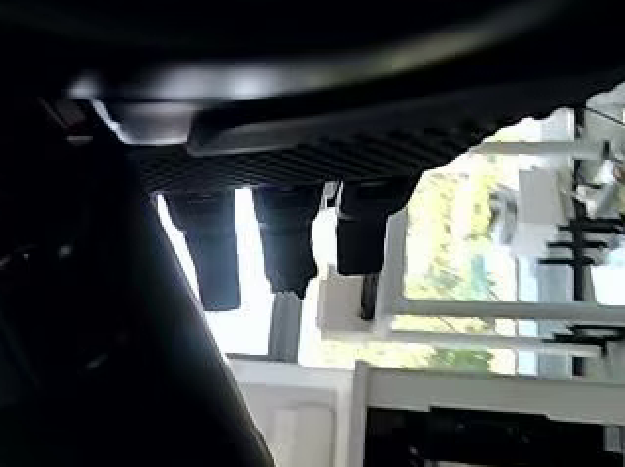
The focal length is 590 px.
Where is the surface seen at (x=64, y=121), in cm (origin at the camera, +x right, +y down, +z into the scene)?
(-2.6, -1.2, 6.3)

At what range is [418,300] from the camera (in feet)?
5.021

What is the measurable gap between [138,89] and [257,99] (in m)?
0.012

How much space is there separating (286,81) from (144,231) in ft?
0.088

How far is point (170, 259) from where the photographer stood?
0.078 meters

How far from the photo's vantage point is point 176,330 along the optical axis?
0.246 feet

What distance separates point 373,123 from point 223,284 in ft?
0.339

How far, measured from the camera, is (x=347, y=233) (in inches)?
7.00

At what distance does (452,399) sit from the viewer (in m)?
1.475

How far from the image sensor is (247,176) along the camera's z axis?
0.353 feet

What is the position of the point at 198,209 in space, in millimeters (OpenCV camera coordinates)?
(-28, -6, 146)

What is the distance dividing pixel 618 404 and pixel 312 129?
63.81 inches

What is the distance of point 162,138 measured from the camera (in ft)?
0.232

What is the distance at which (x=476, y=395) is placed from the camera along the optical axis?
1.480 m

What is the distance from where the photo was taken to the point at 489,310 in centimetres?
152.5

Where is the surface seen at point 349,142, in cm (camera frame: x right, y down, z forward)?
(0.5, -1.2, 8.4)
